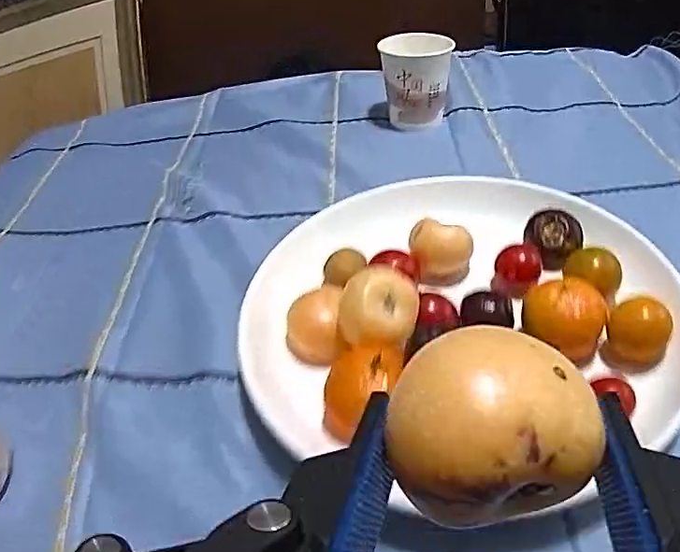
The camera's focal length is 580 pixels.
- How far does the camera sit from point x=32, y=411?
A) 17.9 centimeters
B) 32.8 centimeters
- B
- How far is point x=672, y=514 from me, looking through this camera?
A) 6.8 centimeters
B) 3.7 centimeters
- A
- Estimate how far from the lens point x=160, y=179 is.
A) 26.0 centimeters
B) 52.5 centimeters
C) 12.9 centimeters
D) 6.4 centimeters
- B
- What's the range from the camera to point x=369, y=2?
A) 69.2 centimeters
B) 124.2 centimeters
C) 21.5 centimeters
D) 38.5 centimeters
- B
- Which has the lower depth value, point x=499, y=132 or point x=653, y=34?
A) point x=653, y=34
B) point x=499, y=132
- B
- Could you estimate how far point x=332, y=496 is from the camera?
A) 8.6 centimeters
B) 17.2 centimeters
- A
